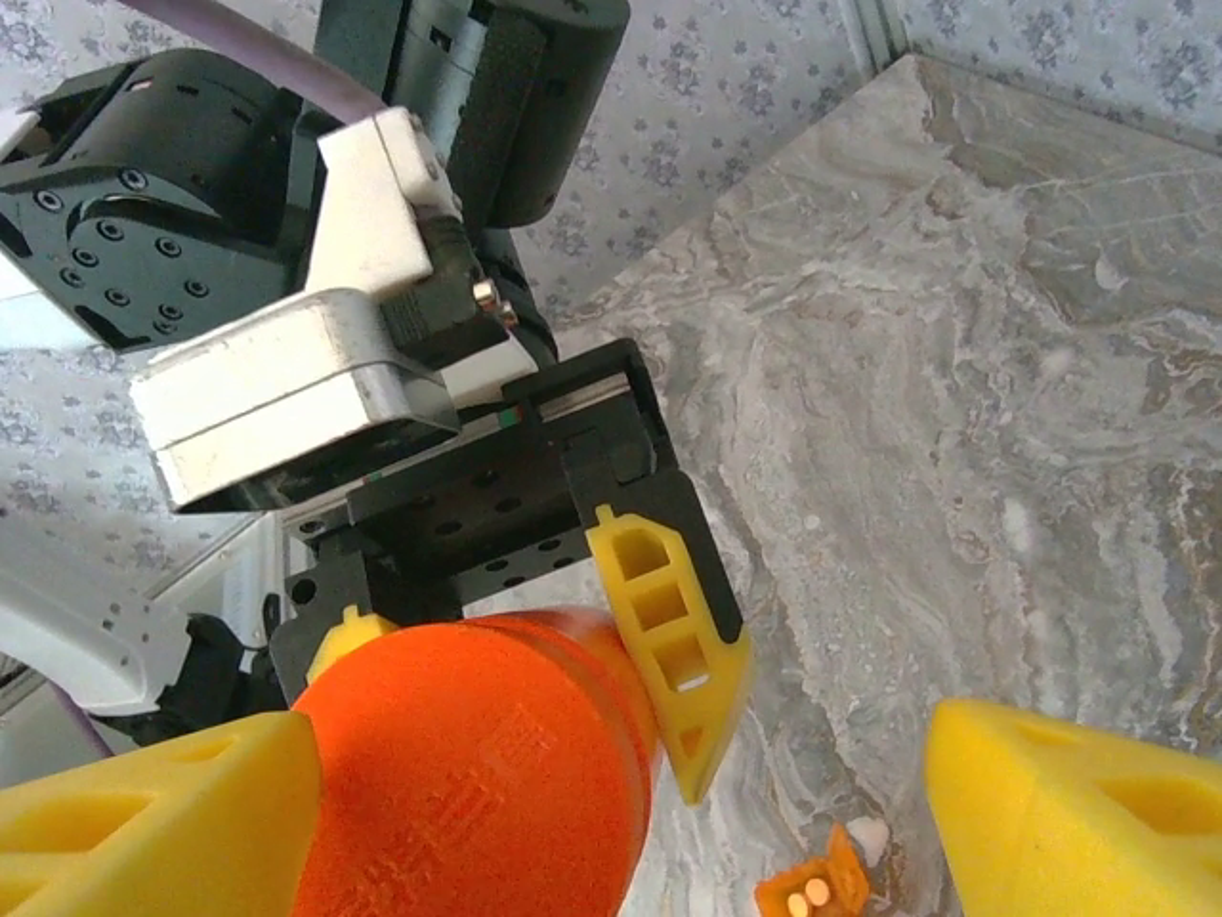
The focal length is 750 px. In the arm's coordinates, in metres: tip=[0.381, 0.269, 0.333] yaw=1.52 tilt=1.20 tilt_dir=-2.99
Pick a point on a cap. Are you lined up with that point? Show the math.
Cap: pixel (478, 784)
Spot straight below the gripper: (622, 741)
Error right in the image ~ -0.018 m
Error up in the image ~ -0.004 m
Image right, in the arm's axes = (cos(yaw), sin(yaw)) = (cos(1.52), sin(1.52)) = (0.051, 0.999)
Image up, in the arm's axes = (-sin(yaw), cos(yaw)) = (-0.999, 0.051)
Move = error right * image right + error up * image up = -0.018 * (0.051, 0.999) + (-0.004) * (-0.999, 0.051) = (0.003, -0.018) m
New position = tip + move = (0.381, 0.269) + (0.003, -0.018) = (0.384, 0.251) m
Distance to move = sqrt(0.003**2 + (-0.018)**2) = 0.018 m
Lined up (within 0.02 m)? 0.018 < 0.02, so yes
